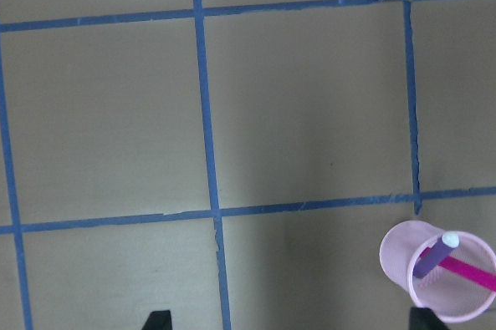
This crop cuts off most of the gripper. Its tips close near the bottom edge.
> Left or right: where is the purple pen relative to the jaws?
right
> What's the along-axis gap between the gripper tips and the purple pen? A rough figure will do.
19 centimetres
